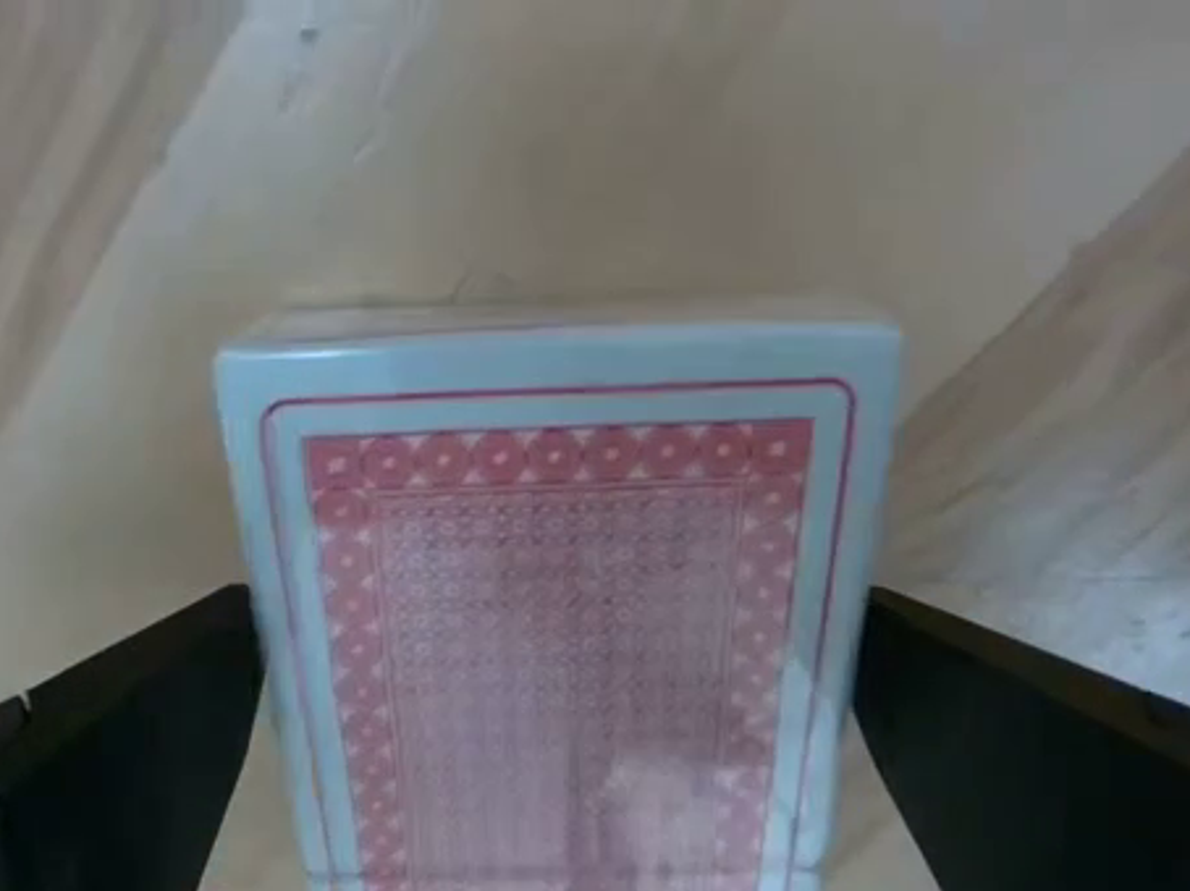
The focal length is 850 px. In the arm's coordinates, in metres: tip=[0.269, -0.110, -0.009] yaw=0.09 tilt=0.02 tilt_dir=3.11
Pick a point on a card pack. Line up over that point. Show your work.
Card pack: pixel (556, 630)
Spot straight below the gripper: (563, 628)
Error right in the image ≈ -0.002 m
Error up in the image ≈ 0.008 m
Image right, in the arm's axes = (cos(yaw), sin(yaw)) = (cos(0.09), sin(0.09)) = (0.996, 0.090)
Image up, in the arm's axes = (-sin(yaw), cos(yaw)) = (-0.090, 0.996)
Move = error right × image right + error up × image up = -0.002 × (0.996, 0.090) + 0.008 × (-0.090, 0.996) = (-0.003, 0.008) m
Goal = tip + move = (0.269, -0.110) + (-0.003, 0.008) = (0.266, -0.102) m
Length of the move = √((-0.003)² + 0.008²) = 0.009 m
Lined up to begin with (within 0.02 m)? 0.009 < 0.02, so yes
